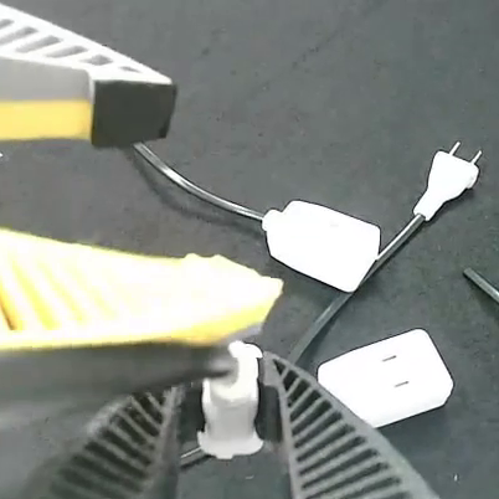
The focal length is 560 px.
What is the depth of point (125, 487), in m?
0.089
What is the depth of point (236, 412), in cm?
11.8
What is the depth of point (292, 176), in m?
0.313
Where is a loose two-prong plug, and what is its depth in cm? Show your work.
Location: (451, 178)
Endpoints: (428, 176), (465, 191)
Size in the image = √((465 − 428)² + (191 − 176)²) = 40 px
True size ≈ 2.0 cm
Distance from the camera = focal length × true size / size in the image = 560 × 2.0 / 40 = 28.0 cm
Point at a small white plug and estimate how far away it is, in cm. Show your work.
Location: (231, 416)
Endpoints: (201, 401), (258, 400)
Size in the image = √((258 − 201)² + (401 − 400)²) = 57 px
True size ≈ 1.2 cm
Distance from the camera = focal length × true size / size in the image = 560 × 1.2 / 57 = 11.8 cm
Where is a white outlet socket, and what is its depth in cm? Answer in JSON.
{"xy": [387, 376], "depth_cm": 22.9}
